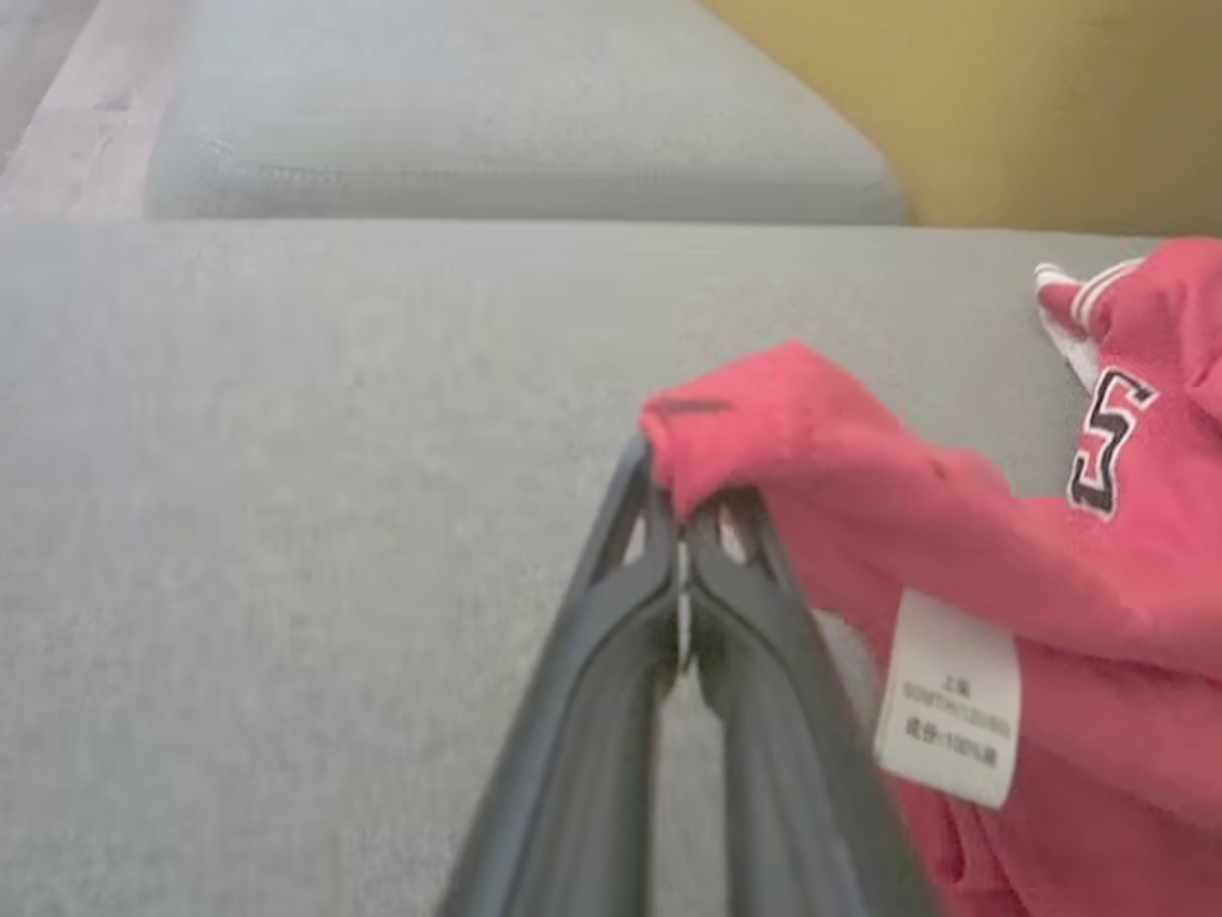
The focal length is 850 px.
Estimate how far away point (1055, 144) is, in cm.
65.1
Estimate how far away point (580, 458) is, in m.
0.266
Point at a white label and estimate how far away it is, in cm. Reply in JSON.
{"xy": [948, 696], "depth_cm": 11.9}
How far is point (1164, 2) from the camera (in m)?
0.589
